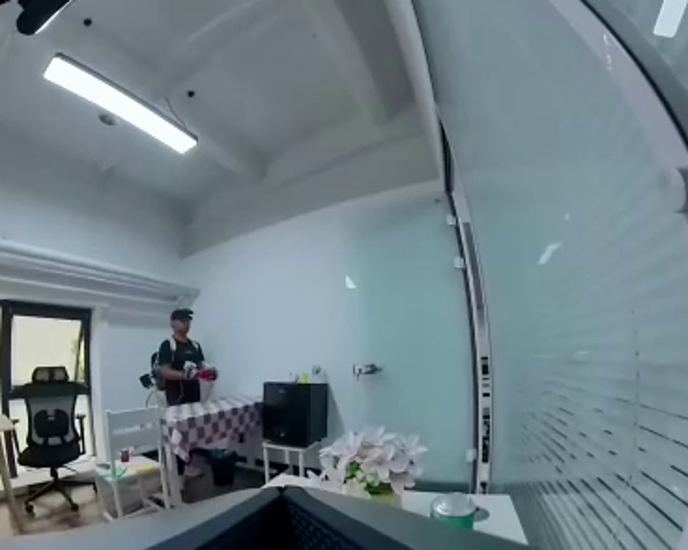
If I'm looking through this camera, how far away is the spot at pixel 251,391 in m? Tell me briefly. 2.6 m or so.
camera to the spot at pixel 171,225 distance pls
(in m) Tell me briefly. About 3.4 m from the camera.
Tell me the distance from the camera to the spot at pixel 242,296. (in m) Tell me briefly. Maybe 2.9 m.
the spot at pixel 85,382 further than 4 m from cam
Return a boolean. false
